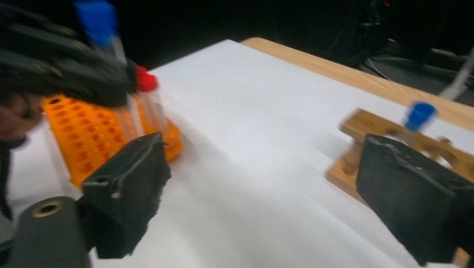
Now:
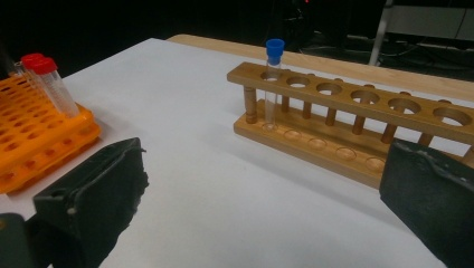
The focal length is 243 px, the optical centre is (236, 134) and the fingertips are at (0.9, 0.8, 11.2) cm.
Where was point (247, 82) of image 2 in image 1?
[361, 136]
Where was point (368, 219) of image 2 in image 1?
out of view
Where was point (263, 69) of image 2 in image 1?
[387, 125]
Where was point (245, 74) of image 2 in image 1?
[362, 127]
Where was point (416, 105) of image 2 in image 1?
out of view
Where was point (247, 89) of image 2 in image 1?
[359, 143]
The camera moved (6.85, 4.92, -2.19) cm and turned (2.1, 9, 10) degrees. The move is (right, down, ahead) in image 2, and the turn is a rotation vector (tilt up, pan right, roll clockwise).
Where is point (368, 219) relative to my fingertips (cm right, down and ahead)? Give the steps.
Same point in image 1: out of view, so can't triangulate
Estimated depth ≈ 21.2 cm
Right of the camera = (x - centre x) · depth / focal length = (368 - 236) · 21.2 / 243 = 11.5 cm
Down from the camera = (y - centre y) · depth / focal length = (219 - 134) · 21.2 / 243 = 7.4 cm
Offset = (right, down, depth) - fingertips = (11.5, 7.4, 21.2) - (0.9, 0.8, 11.2) = (10.6, 6.6, 10.0) cm
Between the fingers? no
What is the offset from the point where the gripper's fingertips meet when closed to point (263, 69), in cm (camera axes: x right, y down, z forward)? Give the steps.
Same point in image 1: (387, 125)
Lens distortion: small
Without the rotation = (387, 125) rotated by (-2.1, -9, -10) degrees = (336, 113)
Parallax in x = 336 - 263 = 73 px
Pixels from centre = 336 - 236 = 100 px
Depth = (focal length · move right - pixels from centre · move ahead) / parallax = (243 · 6.85 - 100 · (-2.19)) / 73 = (1664.55 - (-219)) / 73 = 1883.55 / 73 = 25.8 cm
Right of the camera = (x - centre x) · depth / focal length = (263 - 236) · 25.8 / 243 = 2.9 cm
Down from the camera = (y - centre y) · depth / focal length = (69 - 134) · 25.8 / 243 = -6.9 cm
Offset = (right, down, depth) - fingertips = (2.9, -6.9, 25.8) - (0.9, 0.8, 11.2) = (2.0, -7.7, 14.6) cm
Between the fingers? no
